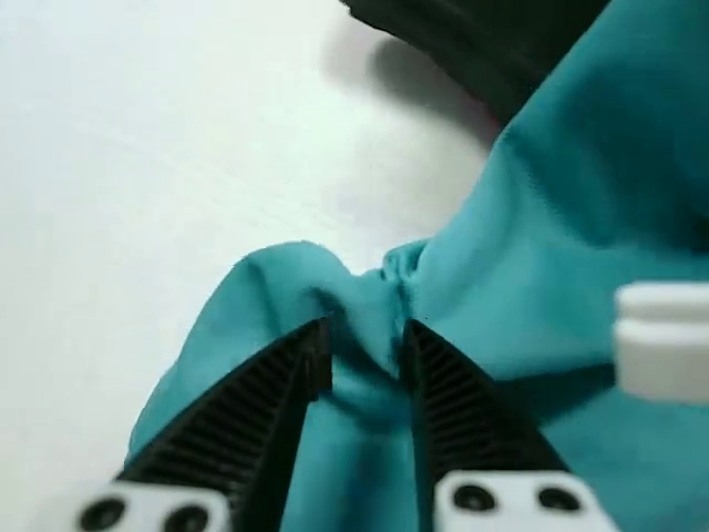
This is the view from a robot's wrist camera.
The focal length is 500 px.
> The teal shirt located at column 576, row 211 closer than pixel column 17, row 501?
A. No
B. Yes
B. Yes
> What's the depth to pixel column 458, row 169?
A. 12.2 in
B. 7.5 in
B. 7.5 in
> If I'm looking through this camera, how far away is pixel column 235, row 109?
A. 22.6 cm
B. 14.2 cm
A. 22.6 cm
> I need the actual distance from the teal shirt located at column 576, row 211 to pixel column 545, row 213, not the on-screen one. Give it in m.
0.009 m
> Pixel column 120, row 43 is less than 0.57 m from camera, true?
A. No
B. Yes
B. Yes
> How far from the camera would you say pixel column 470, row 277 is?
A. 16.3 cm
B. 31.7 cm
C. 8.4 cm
A. 16.3 cm
